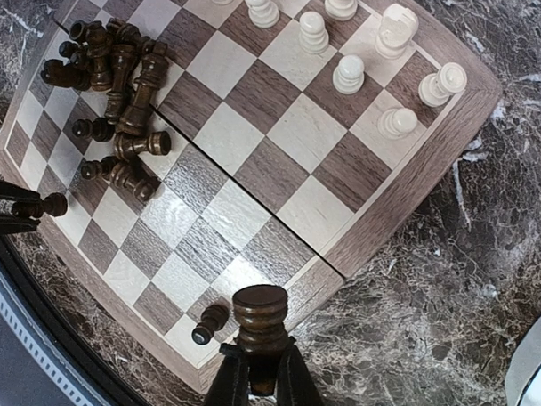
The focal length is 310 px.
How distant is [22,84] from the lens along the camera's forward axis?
0.183 meters

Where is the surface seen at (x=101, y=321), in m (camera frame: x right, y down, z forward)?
(-0.151, 0.107, 0.232)

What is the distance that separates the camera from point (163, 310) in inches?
7.33

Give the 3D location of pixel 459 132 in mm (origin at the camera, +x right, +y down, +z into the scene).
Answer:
(100, -37, 138)

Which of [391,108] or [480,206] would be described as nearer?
[391,108]

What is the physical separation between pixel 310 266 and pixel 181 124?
0.106 m

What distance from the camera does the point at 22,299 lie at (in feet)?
0.841

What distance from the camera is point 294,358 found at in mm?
79

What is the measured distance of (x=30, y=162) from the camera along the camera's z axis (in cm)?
19.2

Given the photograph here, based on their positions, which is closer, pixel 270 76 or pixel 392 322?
pixel 270 76

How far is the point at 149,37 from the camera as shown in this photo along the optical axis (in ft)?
0.493

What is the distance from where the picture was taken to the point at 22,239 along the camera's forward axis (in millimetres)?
240

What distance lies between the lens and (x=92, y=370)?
248 millimetres

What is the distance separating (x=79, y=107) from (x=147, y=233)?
0.101 meters

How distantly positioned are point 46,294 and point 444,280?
35.2 cm

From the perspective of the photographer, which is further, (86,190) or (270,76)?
(86,190)

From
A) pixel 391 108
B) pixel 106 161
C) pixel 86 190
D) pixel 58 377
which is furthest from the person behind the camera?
pixel 58 377

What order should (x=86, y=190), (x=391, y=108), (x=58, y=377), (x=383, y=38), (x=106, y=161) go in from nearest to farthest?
(x=383, y=38)
(x=391, y=108)
(x=106, y=161)
(x=86, y=190)
(x=58, y=377)

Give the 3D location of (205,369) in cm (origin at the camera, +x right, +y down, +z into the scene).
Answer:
(-4.4, 11.6, 18.8)

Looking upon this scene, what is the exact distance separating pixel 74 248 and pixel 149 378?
0.452ft

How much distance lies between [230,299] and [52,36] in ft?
0.783

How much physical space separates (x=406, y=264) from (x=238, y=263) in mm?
105

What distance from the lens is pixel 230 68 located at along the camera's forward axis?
15.3 centimetres
